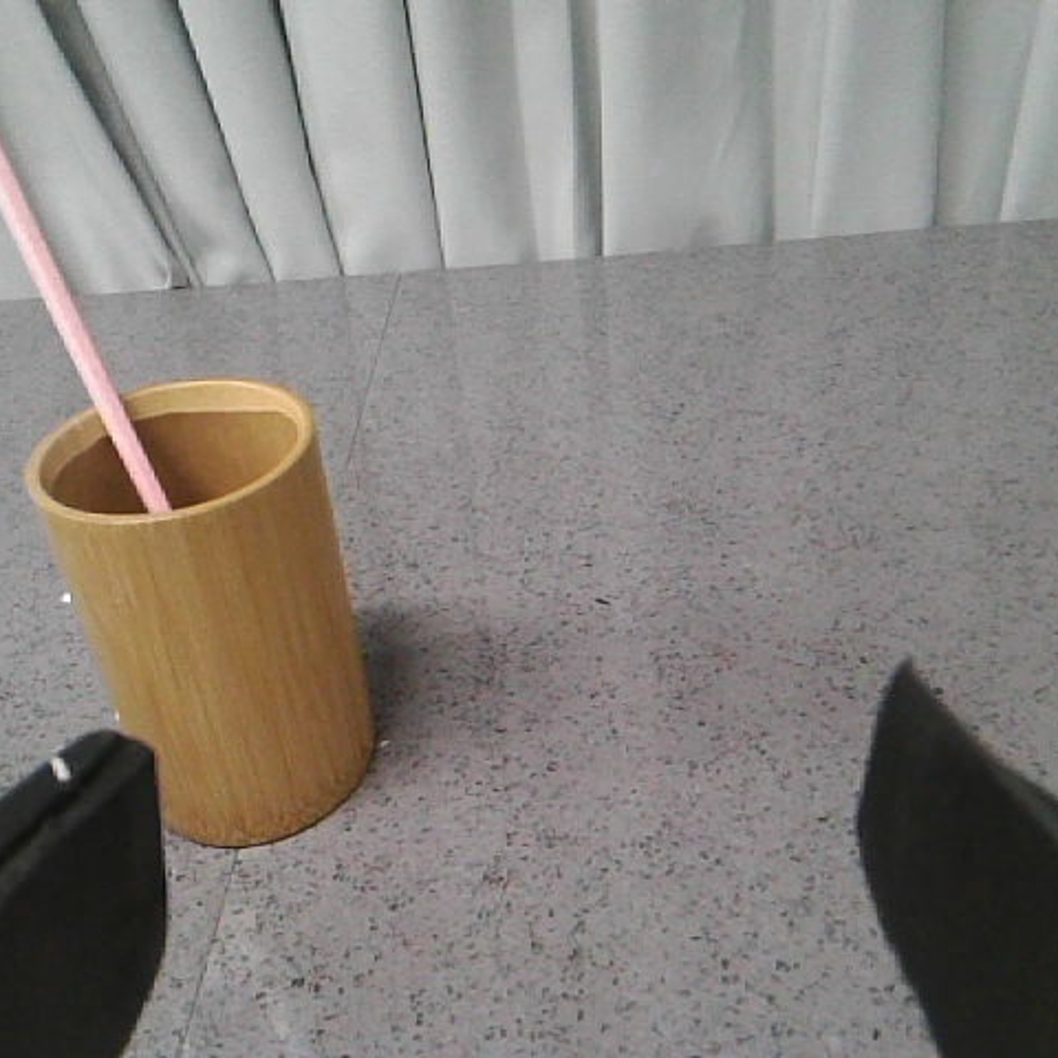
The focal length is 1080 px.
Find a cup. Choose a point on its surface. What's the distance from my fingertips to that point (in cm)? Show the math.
Where the fingertips would meet: at (510, 801), depth ~ 11.7 cm
Cup: at (212, 605), depth ~ 30.0 cm
Forward = object depth - fingertip depth = 30.0 - 11.7 = 18.3 cm
Right of the fingertips ~ -7.8 cm
Down from the fingertips ~ -0.4 cm
Distance = sqrt(forward**2 + right**2 + down**2) = sqrt(18.3**2 + (-7.8)**2 + (-0.4)**2) = 19.9 cm
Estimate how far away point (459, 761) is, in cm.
37.6
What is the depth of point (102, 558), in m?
0.291
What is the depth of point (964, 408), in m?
0.532
